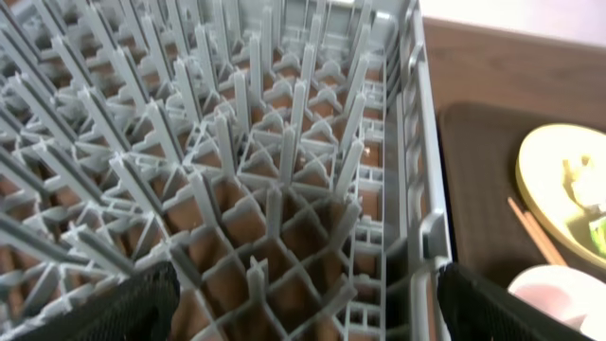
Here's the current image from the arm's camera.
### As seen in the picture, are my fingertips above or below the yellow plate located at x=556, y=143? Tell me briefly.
The fingertips appear below the yellow plate located at x=556, y=143 in the picture.

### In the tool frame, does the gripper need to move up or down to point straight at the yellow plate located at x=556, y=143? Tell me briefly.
It's down.

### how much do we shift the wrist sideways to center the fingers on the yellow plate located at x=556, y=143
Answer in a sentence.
Seen from the wrist camera, the yellow plate located at x=556, y=143 is offset from the fingertips by 11.7 inches to the right.

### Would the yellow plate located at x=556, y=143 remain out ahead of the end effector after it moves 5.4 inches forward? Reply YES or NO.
YES.

